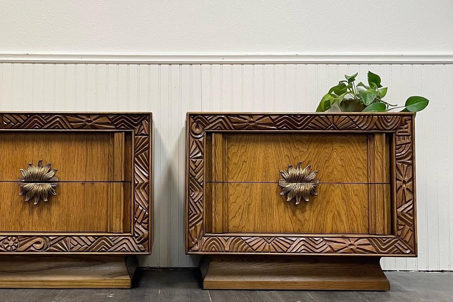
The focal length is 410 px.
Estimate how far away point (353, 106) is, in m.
1.423
